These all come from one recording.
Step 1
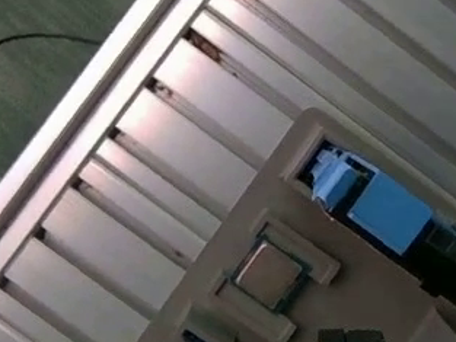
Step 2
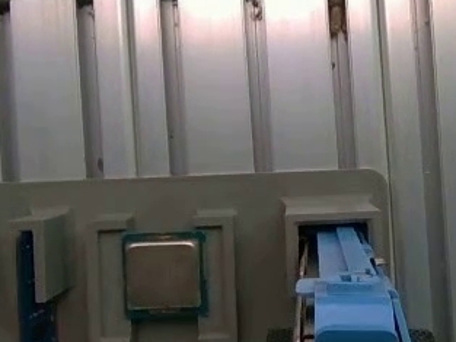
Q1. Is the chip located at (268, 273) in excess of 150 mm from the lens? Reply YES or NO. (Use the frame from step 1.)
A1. YES

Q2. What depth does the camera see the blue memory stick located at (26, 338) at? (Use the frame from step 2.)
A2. 263 mm

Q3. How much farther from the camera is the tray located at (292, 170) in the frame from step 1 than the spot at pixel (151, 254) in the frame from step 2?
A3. 69 mm

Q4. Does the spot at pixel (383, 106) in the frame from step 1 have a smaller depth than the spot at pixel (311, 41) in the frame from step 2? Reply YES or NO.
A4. NO

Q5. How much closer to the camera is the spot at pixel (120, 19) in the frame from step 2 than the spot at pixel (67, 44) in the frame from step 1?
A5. 951 mm

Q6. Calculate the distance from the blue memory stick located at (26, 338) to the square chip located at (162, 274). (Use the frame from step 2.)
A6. 62 mm

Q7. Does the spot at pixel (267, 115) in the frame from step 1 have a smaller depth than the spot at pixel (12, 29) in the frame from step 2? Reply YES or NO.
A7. NO

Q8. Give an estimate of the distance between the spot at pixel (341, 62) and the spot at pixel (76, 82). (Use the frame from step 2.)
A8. 127 mm

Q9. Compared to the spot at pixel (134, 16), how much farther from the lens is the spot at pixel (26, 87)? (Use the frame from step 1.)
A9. 873 mm

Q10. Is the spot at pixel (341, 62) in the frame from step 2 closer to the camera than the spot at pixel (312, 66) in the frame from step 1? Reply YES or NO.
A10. YES

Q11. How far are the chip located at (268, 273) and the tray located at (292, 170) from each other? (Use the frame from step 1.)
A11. 69 mm

